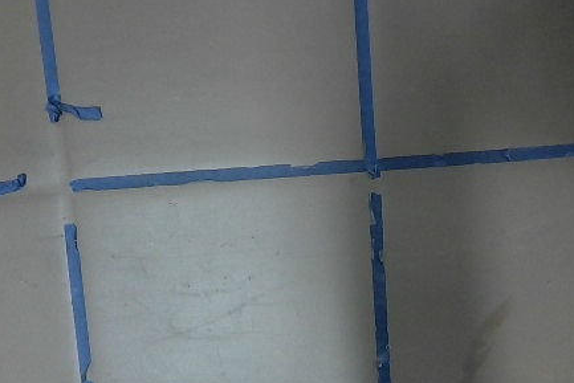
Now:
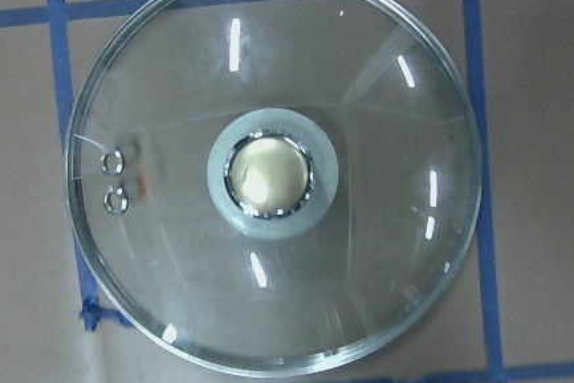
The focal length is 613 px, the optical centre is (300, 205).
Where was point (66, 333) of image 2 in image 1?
[35, 124]
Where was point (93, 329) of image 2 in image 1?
[56, 120]
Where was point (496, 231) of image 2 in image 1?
[373, 48]
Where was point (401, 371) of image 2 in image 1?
[297, 160]
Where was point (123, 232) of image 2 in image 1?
[80, 43]
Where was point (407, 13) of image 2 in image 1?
out of view
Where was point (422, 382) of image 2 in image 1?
[313, 169]
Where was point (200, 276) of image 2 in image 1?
[140, 80]
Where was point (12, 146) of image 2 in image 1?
out of view
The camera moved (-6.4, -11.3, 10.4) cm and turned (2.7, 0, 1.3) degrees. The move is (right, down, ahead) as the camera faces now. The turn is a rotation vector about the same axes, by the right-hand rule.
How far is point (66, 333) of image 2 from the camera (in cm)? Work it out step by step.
Same point in image 1: (35, 124)
Lens distortion: small
Corrected for the turn = (35, 124) rotated by (-2.7, 0, -1.3) degrees = (35, 159)
Shift in y = 159 - 333 = -174 px
Pixels from centre = 159 - 205 = -46 px
Depth = (focal length * move down - pixels from centre * move ahead) / shift = (613 * (-11.3) - (-46) * 10.4) / (-174) = (-6926.9 - (-478.4)) / (-174) = -6448.5 / (-174) = 37.1 cm
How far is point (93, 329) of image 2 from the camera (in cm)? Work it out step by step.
Same point in image 1: (56, 120)
Lens distortion: small
Corrected for the turn = (56, 120) rotated by (-2.7, 0, -1.3) degrees = (56, 155)
Shift in y = 155 - 329 = -174 px
Pixels from centre = 155 - 205 = -50 px
Depth = (focal length * move down - pixels from centre * move ahead) / shift = (613 * (-11.3) - (-50) * 10.4) / (-174) = (-6926.9 - (-520)) / (-174) = -6406.9 / (-174) = 36.8 cm
